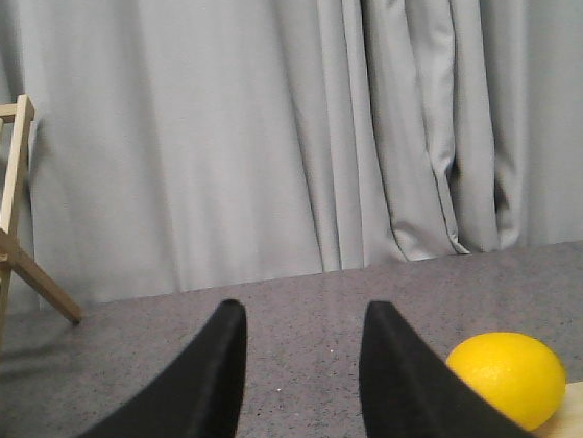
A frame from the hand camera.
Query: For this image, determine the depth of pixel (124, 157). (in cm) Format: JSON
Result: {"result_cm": 64.9}
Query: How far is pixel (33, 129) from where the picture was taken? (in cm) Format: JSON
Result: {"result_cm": 61.8}
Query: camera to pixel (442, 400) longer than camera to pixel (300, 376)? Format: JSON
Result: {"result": false}
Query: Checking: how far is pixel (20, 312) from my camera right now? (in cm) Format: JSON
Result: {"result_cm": 68.9}
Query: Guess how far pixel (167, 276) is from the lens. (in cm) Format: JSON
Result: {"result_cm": 70.4}
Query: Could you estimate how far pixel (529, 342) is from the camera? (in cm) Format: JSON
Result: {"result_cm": 35.4}
